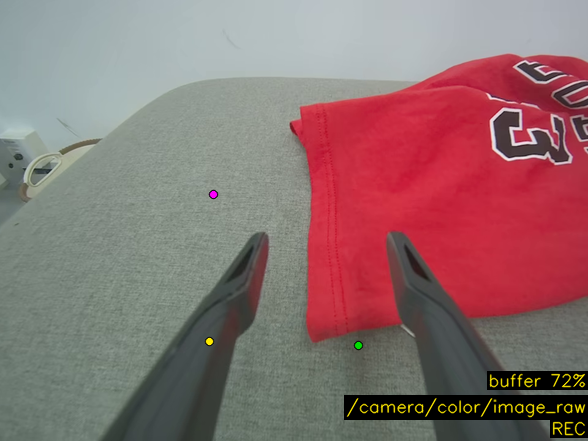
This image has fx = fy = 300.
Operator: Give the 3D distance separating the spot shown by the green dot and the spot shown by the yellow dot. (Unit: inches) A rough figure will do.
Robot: 4
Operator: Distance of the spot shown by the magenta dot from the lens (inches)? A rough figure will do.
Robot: 8
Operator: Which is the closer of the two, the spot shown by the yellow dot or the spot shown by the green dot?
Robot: spot shown by the yellow dot
